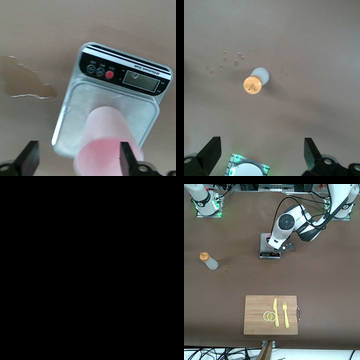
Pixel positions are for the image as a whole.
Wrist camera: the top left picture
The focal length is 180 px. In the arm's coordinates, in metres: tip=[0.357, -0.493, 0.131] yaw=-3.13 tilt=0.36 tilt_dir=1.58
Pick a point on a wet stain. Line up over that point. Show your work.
Wet stain: at (26, 80)
Spot straight below the gripper: (83, 91)
Gap right in the image ≈ -0.094 m
Gap up in the image ≈ 0.007 m
Image right, in the arm's axes = (cos(yaw), sin(yaw)) = (cos(-3.13), sin(-3.13)) = (-1.000, -0.012)
Image up, in the arm's axes = (-sin(yaw), cos(yaw)) = (0.012, -1.000)
Move = gap right × image right + gap up × image up = -0.094 × (-1.000, -0.012) + 0.007 × (0.012, -1.000) = (0.094, -0.006) m
New position = tip + move = (0.357, -0.493) + (0.094, -0.006) = (0.451, -0.499) m
Distance to move = √(0.094² + (-0.006)²) = 0.094 m
Lined up before the move (within 0.02 m)? 0.094 ≥ 0.02, so no
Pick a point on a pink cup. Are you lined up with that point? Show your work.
Pink cup: at (103, 140)
Spot straight below the gripper: (83, 91)
Gap right in the image ≈ 0.026 m
Gap up in the image ≈ -0.023 m
Image right, in the arm's axes = (cos(yaw), sin(yaw)) = (cos(-3.13), sin(-3.13)) = (-1.000, -0.012)
Image up, in the arm's axes = (-sin(yaw), cos(yaw)) = (0.012, -1.000)
Move = gap right × image right + gap up × image up = 0.026 × (-1.000, -0.012) + (-0.023) × (0.012, -1.000) = (-0.026, 0.023) m
New position = tip + move = (0.357, -0.493) + (-0.026, 0.023) = (0.331, -0.470) m
Distance to move = √((-0.026)² + 0.023²) = 0.035 m
Lined up (within 0.02 m)? 0.035 ≥ 0.02, so no
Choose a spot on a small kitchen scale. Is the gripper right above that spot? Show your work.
Small kitchen scale: at (125, 73)
Spot straight below the gripper: (83, 91)
Gap right in the image ≈ 0.061 m
Gap up in the image ≈ 0.028 m
Image right, in the arm's axes = (cos(yaw), sin(yaw)) = (cos(-3.13), sin(-3.13)) = (-1.000, -0.012)
Image up, in the arm's axes = (-sin(yaw), cos(yaw)) = (0.012, -1.000)
Move = gap right × image right + gap up × image up = 0.061 × (-1.000, -0.012) + 0.028 × (0.012, -1.000) = (-0.061, -0.029) m
New position = tip + move = (0.357, -0.493) + (-0.061, -0.029) = (0.296, -0.522) m
Distance to move = √((-0.061)² + (-0.029)²) = 0.068 m
Lined up (within 0.02 m)? 0.068 ≥ 0.02, so no
